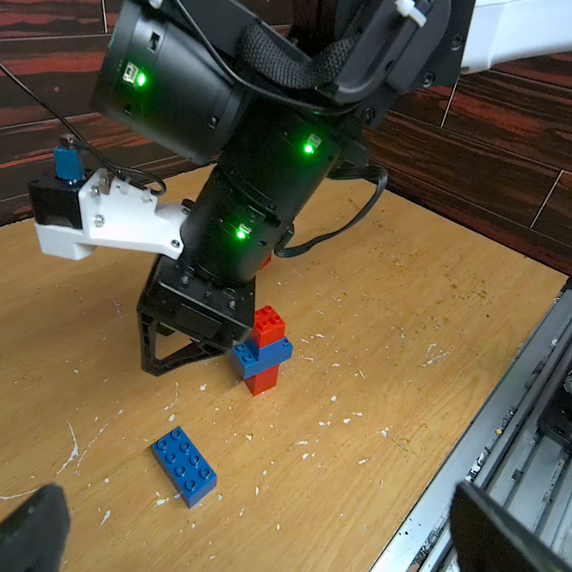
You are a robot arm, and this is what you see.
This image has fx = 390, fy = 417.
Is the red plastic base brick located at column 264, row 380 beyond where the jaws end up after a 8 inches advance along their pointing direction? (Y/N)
Y
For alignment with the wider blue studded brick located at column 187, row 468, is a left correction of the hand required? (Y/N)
Y
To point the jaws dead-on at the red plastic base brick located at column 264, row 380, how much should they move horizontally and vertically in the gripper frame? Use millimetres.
In the gripper frame, pointing the fingers straight at the red plastic base brick located at column 264, row 380 calls for a shift of 17 millimetres right and 213 millimetres down.
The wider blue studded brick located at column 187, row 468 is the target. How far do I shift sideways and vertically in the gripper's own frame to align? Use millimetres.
In the end effector's frame, pointing the fingers straight at the wider blue studded brick located at column 187, row 468 calls for a shift of 59 millimetres left and 227 millimetres down.
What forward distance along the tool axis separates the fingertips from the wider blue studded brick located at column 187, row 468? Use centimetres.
Counting only the direction the gripper points, the wider blue studded brick located at column 187, row 468 is ahead of the jaw tips by 19.1 centimetres.
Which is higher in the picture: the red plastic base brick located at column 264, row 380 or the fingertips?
The red plastic base brick located at column 264, row 380 is higher in the picture.
